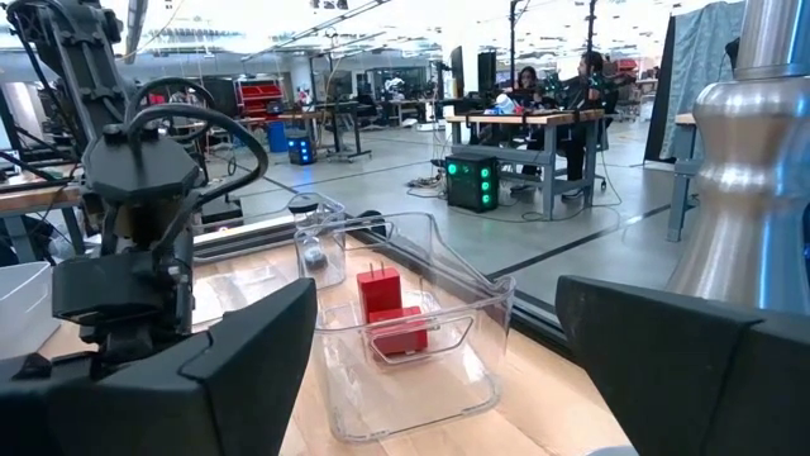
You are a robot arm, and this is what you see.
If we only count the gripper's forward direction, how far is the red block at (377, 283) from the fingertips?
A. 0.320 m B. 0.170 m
A
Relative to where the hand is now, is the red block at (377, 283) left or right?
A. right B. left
B
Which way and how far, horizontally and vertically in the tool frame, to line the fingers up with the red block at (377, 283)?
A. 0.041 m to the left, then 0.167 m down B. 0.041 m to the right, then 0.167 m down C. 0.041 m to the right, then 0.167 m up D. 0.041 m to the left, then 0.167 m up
A
